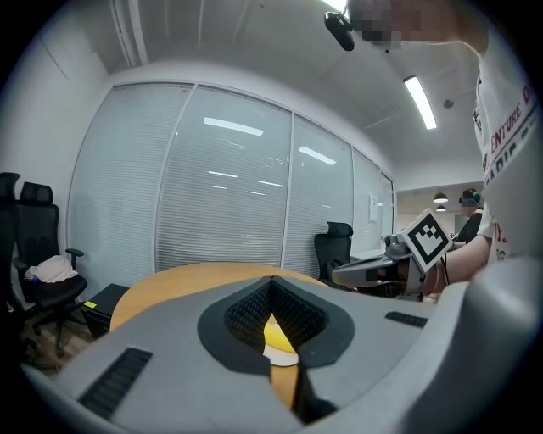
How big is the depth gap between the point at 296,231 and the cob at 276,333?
Estimated 925 millimeters.
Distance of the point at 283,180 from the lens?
Maybe 1164 millimeters.
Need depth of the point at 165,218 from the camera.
The point at 165,218 sits about 787 millimeters away.
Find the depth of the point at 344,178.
It's about 1518 millimeters away.
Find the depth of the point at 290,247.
Around 1179 millimeters.
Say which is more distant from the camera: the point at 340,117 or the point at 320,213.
The point at 340,117 is the more distant one.
